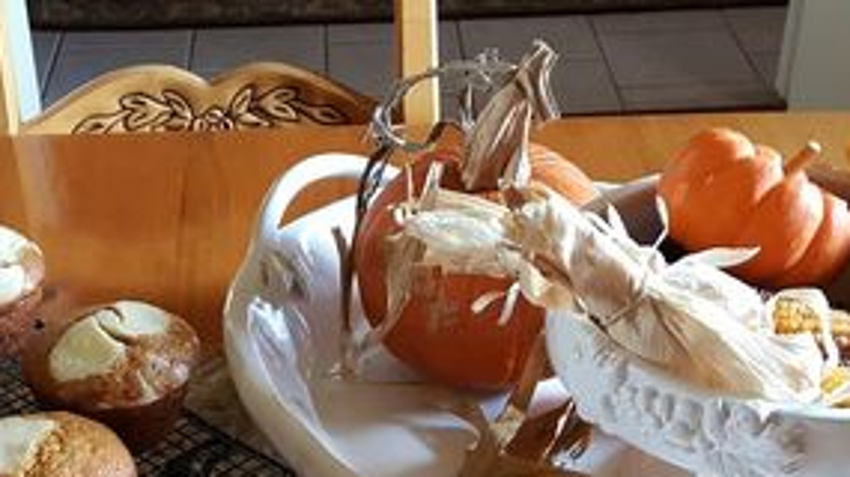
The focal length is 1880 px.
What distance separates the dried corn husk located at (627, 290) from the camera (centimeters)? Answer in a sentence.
As far as I can tell, the dried corn husk located at (627, 290) is 71.9 cm from the camera.

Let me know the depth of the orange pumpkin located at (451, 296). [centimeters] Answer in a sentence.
The picture puts the orange pumpkin located at (451, 296) at a depth of 88.2 cm.

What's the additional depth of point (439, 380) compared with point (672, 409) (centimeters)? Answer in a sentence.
The extra depth of point (439, 380) over point (672, 409) is 18.2 cm.

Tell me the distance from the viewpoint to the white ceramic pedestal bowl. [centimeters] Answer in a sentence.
Measured from the camera, the white ceramic pedestal bowl is 72.7 cm away.

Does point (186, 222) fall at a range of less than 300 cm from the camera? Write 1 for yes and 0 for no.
1

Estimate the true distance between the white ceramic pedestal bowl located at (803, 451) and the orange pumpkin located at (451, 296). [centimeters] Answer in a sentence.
Measured in 3D, the distance from the white ceramic pedestal bowl located at (803, 451) to the orange pumpkin located at (451, 296) is 20.9 cm.

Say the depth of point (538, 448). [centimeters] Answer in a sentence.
The camera's distance to point (538, 448) comes out to 84.1 cm.

